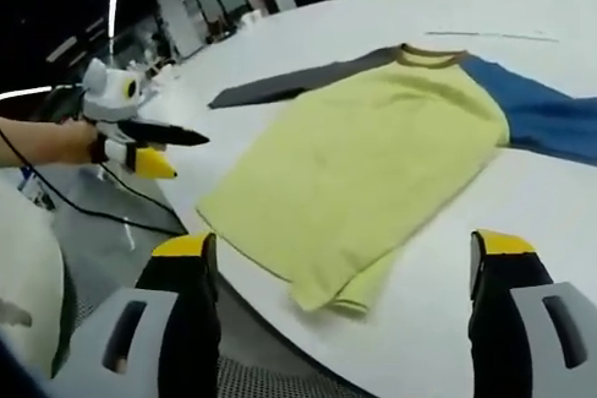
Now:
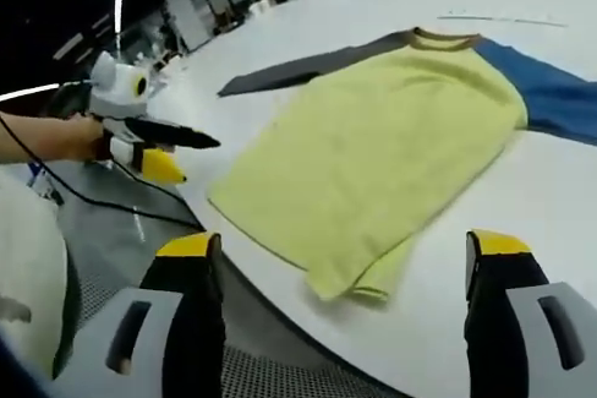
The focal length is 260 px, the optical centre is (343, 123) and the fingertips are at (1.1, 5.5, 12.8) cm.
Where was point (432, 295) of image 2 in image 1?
[412, 308]
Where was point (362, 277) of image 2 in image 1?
[343, 290]
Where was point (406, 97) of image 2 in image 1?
[392, 113]
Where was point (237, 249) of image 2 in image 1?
[225, 260]
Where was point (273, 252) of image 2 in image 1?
[259, 264]
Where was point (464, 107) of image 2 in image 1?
[447, 124]
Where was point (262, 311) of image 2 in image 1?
[249, 321]
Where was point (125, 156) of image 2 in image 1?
[119, 156]
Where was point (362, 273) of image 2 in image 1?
[343, 286]
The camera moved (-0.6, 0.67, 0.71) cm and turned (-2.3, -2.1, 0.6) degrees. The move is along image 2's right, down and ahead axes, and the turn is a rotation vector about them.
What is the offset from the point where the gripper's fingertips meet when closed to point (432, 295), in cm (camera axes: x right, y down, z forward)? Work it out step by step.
Same point in image 1: (412, 308)
Lens distortion: too large to triangulate
Depth ≈ 14.1 cm
Right of the camera ≈ 6.1 cm
Down from the camera ≈ 11.8 cm
From the fingertips = (right, down, depth) - fingertips = (6.1, 11.8, 14.1) - (1.1, 5.5, 12.8) = (5.0, 6.3, 1.3) cm
Between the fingers? no
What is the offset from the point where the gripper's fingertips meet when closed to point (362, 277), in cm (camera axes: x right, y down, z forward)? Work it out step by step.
Same point in image 1: (343, 290)
Lens distortion: too large to triangulate
Depth ≈ 16.1 cm
Right of the camera ≈ 1.4 cm
Down from the camera ≈ 10.9 cm
From the fingertips = (right, down, depth) - fingertips = (1.4, 10.9, 16.1) - (1.1, 5.5, 12.8) = (0.3, 5.4, 3.3) cm
Between the fingers? no
